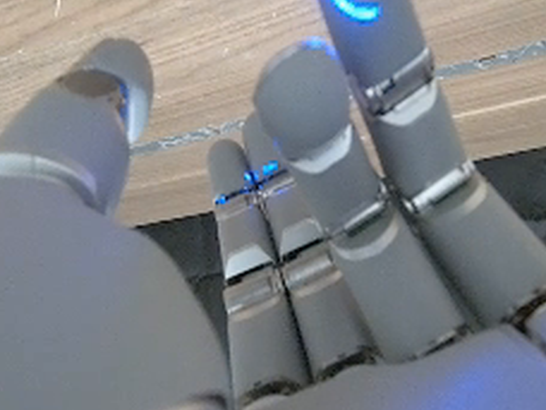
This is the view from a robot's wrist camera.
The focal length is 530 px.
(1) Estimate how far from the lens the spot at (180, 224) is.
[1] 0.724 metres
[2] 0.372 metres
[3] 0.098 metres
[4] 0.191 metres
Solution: [1]
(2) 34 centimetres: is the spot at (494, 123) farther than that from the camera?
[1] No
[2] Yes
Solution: [2]
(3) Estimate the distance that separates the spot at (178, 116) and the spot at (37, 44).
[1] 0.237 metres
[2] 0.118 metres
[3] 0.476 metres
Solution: [2]
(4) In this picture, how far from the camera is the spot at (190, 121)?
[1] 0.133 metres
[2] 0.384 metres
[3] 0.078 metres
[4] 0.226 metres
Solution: [2]
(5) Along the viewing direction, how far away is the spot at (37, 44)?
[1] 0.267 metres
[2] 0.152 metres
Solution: [1]
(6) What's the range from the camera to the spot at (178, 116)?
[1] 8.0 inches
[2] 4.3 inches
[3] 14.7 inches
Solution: [3]
